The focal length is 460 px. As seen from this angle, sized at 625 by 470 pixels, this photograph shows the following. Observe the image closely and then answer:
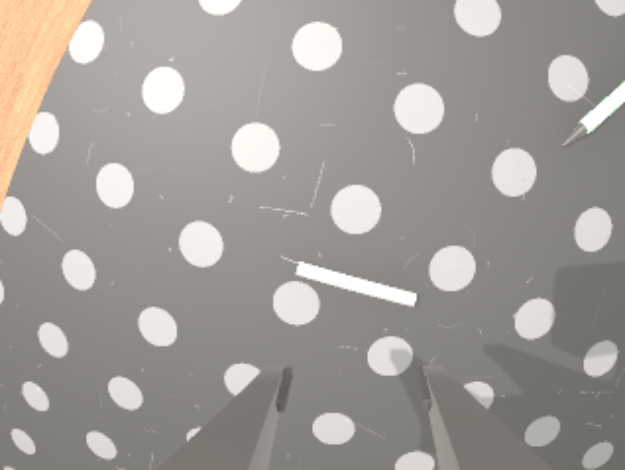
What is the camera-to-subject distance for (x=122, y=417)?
26.6 centimetres

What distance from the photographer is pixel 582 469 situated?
248 millimetres

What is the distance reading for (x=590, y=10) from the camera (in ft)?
0.61

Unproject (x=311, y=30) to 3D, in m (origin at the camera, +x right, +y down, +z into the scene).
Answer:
(-0.001, -0.098, 0.205)

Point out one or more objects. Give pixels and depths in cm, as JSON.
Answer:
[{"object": "pen", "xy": [618, 97], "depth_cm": 18.9}]

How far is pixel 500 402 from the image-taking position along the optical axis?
0.786ft

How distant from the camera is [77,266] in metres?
0.24

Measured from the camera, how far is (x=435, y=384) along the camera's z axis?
120mm

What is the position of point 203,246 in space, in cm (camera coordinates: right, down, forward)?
(-5.7, 0.7, 23.4)

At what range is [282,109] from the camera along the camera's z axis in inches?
8.45

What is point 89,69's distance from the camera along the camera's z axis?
21.9 cm
